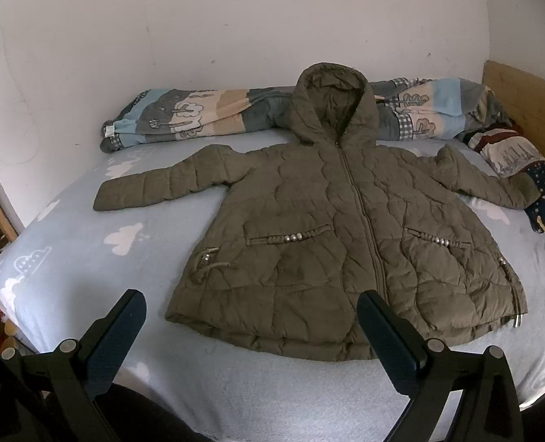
Seen from the camera, which is farther off, the spot at (310,86) or the spot at (140,21)?
The spot at (140,21).
What's the length of the vector from the spot at (284,43) to the spot at (248,342)?
128 centimetres.
Tell me the distance from the viewpoint to the spot at (331,339).
26 centimetres.
Give me the depth of the spot at (248,342).
27 centimetres.
